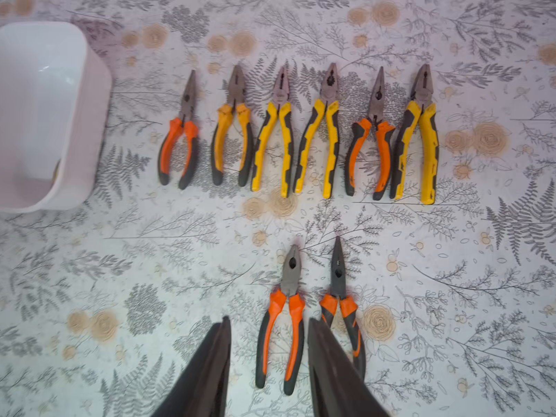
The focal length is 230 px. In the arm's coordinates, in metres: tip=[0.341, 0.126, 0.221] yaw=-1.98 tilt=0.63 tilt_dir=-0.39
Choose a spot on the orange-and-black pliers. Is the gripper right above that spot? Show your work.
Orange-and-black pliers: at (288, 288)
Going straight down, the gripper lands at: (270, 275)
Error right in the picture ≈ 0.023 m
Error up in the picture ≈ -0.013 m
Picture right, in the arm's axes = (cos(yaw), sin(yaw)) = (cos(-1.98), sin(-1.98)) = (-0.398, -0.917)
Picture up, in the arm's axes = (-sin(yaw), cos(yaw)) = (0.917, -0.398)
Move = error right × picture right + error up × picture up = 0.023 × (-0.398, -0.917) + (-0.013) × (0.917, -0.398) = (-0.021, -0.016) m
Goal = tip + move = (0.341, 0.126) + (-0.021, -0.016) = (0.320, 0.110) m
Length of the move = √((-0.021)² + (-0.016)²) = 0.026 m
Lined up (within 0.02 m)? 0.026 ≥ 0.02, so no
